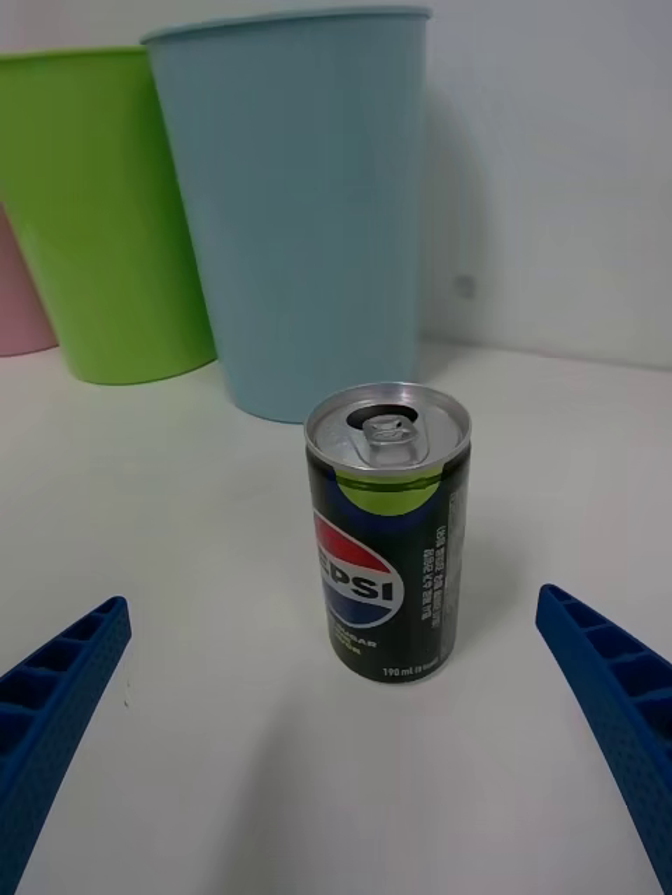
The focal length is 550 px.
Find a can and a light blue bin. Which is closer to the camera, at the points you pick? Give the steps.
Can: pixel (388, 485), depth ≈ 15.6 cm
Light blue bin: pixel (297, 172), depth ≈ 28.4 cm
Depths: 15.6 < 28.4
Closer to the camera: can
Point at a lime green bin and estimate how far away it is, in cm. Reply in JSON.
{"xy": [87, 175], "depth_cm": 35.6}
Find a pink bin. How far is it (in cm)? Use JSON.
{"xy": [21, 318], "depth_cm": 49.5}
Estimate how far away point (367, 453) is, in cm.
16.5
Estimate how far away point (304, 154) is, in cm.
27.9
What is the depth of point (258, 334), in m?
0.345
